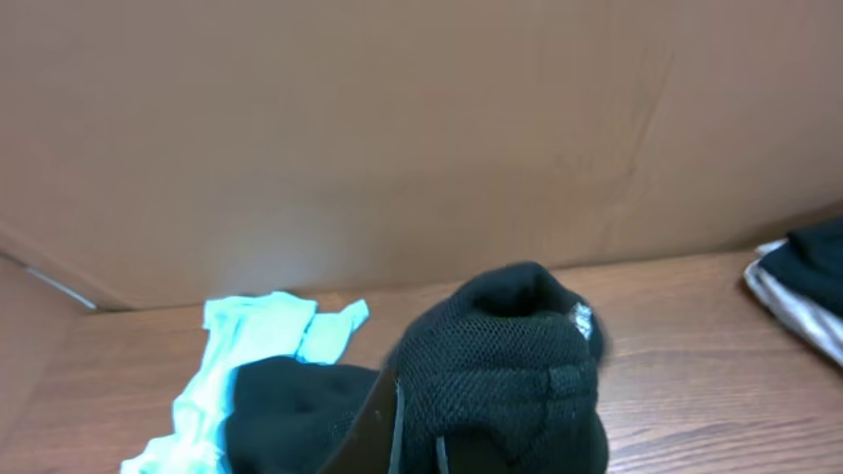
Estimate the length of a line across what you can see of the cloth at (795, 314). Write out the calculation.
Physical span ≈ 5.0 cm
Endpoints: (786, 326), (809, 297)
Apparent span = sqrt((809 - 786)^2 + (326 - 297)^2) = 37 px
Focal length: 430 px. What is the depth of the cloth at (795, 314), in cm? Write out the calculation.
Distance from the camera = focal length * physical span / apparent span = 430 * 5.0 / 37 = 58.1 cm
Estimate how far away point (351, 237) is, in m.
0.606
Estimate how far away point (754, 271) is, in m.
0.599
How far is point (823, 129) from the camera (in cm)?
50.8
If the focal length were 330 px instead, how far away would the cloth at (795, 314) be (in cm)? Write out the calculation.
Distance from the camera = focal length * physical span / apparent span = 330 * 5.0 / 37 = 44.6 cm
